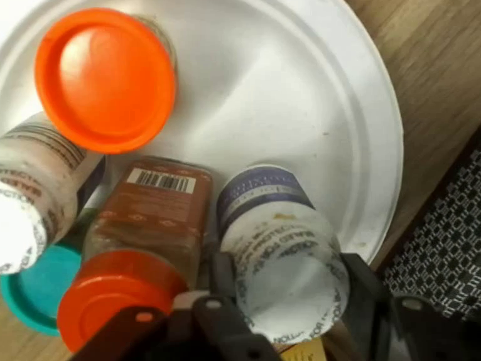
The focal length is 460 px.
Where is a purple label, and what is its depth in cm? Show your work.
Location: (265, 184)
Opposite edges: (217, 208), (299, 183)
Span in the image = √((299 − 217)² + (208 − 183)²) = 86 px
Physical span ≈ 3.9 cm
Depth = focal length × physical span / span in the image = 460 × 3.9 / 86 = 20.9 cm
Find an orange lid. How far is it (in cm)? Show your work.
Location: (107, 85)
Opposite edges: (38, 47), (169, 112)
Span in the image = √((169 − 38)² + (112 − 47)²) = 146 px
Physical span ≈ 5.1 cm
Depth = focal length × physical span / span in the image = 460 × 5.1 / 146 = 16.1 cm
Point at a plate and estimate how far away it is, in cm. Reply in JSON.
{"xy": [285, 102], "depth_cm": 21.8}
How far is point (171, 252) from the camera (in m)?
0.163
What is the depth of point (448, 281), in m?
0.195
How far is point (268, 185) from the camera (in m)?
0.191
